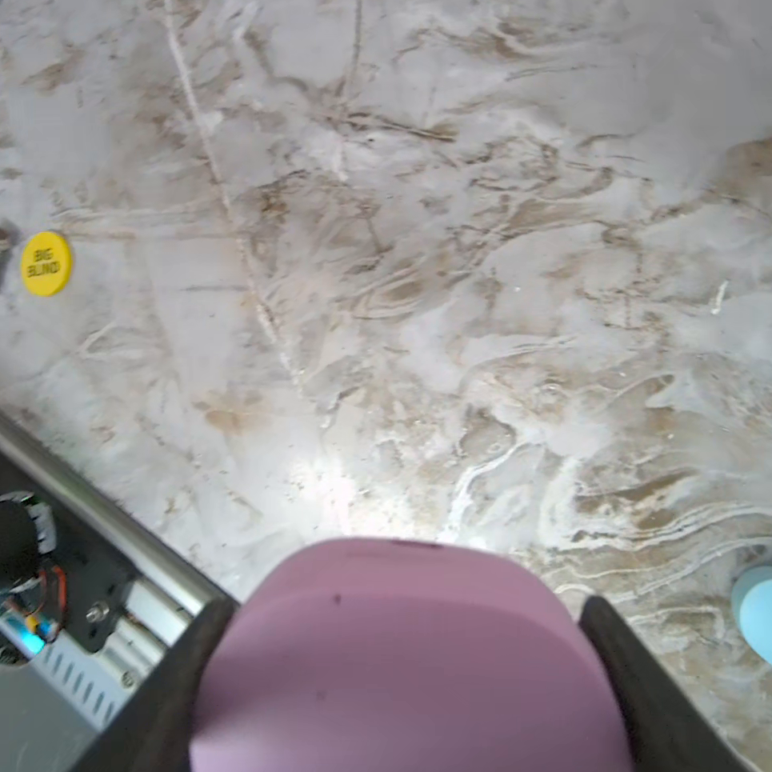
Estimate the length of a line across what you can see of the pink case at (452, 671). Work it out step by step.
Physical size ~ 5.4 cm
Edge pixels: (204, 671), (606, 671)
Apparent size = 606 - 204 = 402 px
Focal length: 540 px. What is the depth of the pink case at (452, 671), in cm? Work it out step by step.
Distance = focal length * physical size / apparent size = 540 * 5.4 / 402 = 7.3 cm
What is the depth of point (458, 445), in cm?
33.7
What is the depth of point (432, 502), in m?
0.340
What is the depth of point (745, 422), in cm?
29.2
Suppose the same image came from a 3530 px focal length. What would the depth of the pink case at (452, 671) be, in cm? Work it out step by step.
Distance = focal length * physical size / apparent size = 3530 * 5.4 / 402 = 47.4 cm
